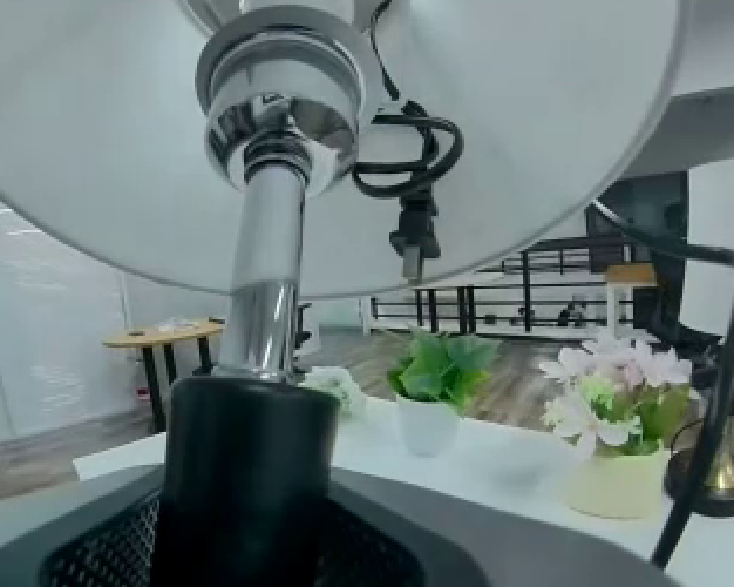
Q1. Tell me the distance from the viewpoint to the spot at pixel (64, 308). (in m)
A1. 2.033 metres

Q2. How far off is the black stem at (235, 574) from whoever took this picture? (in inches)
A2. 2.5 inches

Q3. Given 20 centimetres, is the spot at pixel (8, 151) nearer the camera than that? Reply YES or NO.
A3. YES

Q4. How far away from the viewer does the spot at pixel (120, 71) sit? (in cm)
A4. 10.3 centimetres

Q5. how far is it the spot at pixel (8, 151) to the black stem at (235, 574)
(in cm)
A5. 16.5 centimetres

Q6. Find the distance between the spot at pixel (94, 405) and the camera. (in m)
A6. 2.176 metres

